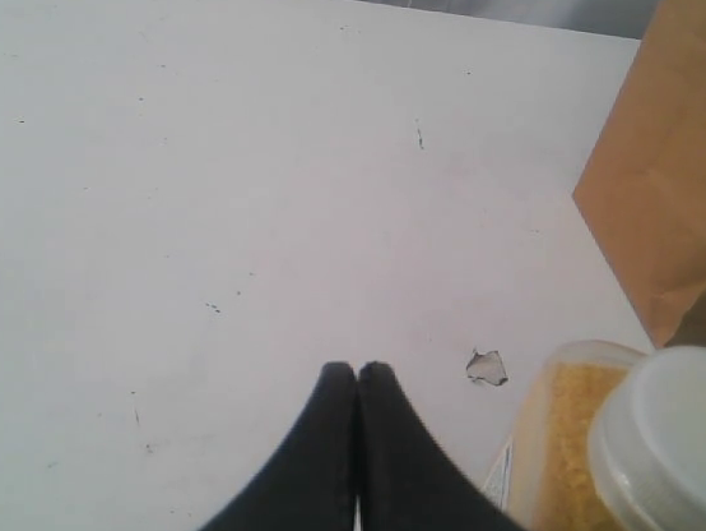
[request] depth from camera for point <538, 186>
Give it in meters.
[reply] 0.447 meters
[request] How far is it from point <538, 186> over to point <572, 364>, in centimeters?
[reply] 30.8 centimeters
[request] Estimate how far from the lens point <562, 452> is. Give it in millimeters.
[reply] 142 millimeters
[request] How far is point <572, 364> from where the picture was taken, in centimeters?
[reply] 16.0 centimeters
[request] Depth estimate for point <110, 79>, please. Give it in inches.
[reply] 18.8 inches
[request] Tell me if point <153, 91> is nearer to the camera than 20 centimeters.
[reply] no
